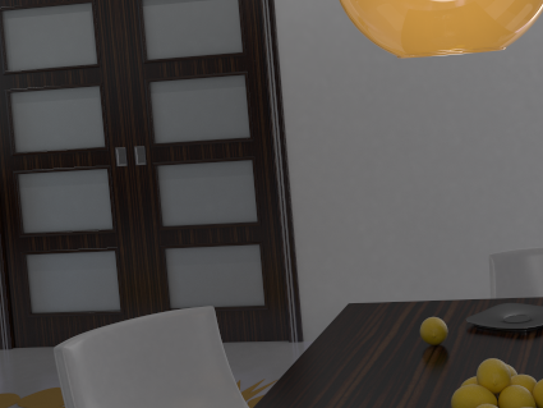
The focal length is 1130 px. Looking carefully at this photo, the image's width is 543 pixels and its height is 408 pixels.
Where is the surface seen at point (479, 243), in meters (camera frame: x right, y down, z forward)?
(1.05, 0.20, 5.71)

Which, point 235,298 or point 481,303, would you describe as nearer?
point 481,303

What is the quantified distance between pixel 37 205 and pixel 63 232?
0.70 ft

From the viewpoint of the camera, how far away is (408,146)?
574cm

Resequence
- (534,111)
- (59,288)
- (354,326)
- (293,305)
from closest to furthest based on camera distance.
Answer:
(354,326) < (534,111) < (293,305) < (59,288)

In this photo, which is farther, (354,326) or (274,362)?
(274,362)

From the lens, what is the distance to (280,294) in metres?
6.08

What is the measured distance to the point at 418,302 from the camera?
131 inches

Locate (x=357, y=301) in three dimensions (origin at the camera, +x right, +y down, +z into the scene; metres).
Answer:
(0.45, 0.50, 5.94)

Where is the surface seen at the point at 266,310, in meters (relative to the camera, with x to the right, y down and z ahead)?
(-0.02, 0.56, 6.12)

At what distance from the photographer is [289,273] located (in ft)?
19.7

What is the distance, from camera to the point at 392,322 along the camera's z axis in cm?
312

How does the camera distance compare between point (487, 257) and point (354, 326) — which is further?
point (487, 257)

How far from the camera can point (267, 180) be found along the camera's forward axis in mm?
6003

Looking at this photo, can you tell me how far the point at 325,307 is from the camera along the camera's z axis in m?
6.00

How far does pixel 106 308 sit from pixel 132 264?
1.01 feet

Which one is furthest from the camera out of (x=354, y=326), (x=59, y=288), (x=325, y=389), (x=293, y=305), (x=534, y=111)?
(x=59, y=288)

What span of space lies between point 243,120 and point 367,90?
700 millimetres

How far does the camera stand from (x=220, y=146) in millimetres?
6048

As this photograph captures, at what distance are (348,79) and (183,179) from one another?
1069 mm

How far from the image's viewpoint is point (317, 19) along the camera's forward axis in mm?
5767

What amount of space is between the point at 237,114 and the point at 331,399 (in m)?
3.62

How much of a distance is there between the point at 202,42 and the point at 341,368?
11.6 feet
